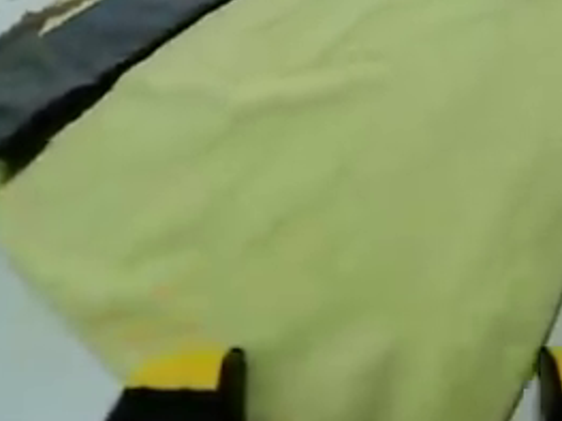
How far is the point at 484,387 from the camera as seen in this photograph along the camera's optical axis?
0.371ft

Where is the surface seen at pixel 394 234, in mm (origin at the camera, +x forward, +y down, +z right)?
(151, 8, 38)

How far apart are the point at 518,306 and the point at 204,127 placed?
14.9cm

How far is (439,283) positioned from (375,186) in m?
0.045

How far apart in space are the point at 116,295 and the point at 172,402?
0.076 m

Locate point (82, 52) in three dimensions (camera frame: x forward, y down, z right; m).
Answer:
(0.268, -0.098, -0.136)

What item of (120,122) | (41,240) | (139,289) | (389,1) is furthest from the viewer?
(389,1)

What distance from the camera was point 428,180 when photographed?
0.162 meters

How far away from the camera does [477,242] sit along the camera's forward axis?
142mm

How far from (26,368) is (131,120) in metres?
0.126

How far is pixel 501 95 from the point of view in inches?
7.19

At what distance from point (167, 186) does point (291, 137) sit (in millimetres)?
55

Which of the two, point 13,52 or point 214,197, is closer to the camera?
point 214,197

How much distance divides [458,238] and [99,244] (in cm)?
13.5

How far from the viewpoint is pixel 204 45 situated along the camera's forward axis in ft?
0.813

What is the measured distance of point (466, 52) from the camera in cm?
20.6

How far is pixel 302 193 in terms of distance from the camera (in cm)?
16.9

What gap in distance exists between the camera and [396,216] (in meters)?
0.155

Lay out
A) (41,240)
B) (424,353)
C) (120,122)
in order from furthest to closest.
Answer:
(120,122) → (41,240) → (424,353)

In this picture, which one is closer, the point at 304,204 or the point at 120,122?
the point at 304,204

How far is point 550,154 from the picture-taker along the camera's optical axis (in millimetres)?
157

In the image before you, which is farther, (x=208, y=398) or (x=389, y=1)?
(x=389, y=1)

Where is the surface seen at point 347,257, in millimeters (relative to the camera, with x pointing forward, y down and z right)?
(149, 16, 21)
